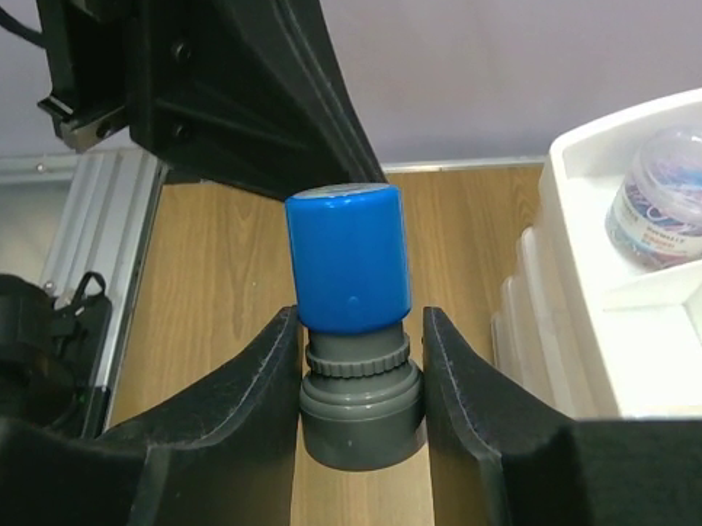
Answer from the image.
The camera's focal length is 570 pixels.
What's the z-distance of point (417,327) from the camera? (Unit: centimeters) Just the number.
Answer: 51.5
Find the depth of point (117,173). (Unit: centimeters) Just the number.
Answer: 64.3
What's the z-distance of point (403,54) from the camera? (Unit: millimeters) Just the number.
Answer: 550
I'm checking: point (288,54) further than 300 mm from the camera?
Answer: no
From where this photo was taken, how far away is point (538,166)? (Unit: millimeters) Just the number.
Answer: 611
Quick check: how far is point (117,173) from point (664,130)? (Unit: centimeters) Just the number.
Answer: 55.4
